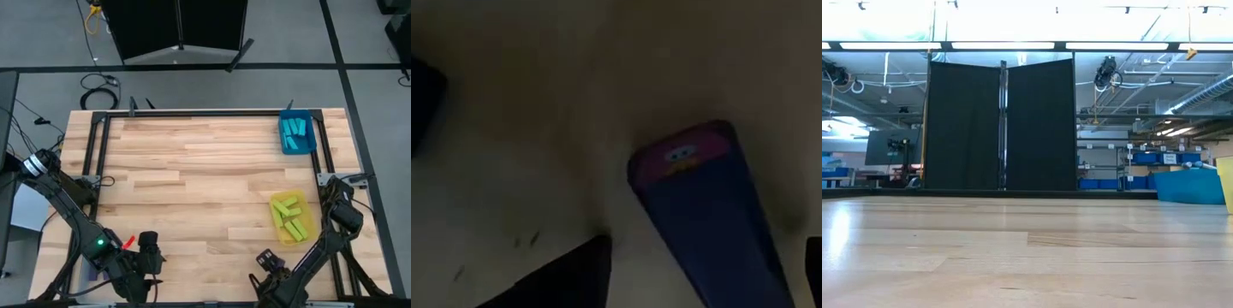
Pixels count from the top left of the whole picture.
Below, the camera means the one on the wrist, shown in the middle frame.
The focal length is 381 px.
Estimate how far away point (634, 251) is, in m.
0.106
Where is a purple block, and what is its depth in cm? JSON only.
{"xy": [711, 230], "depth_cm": 8.9}
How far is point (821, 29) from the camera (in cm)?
7.3
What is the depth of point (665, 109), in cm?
8.1
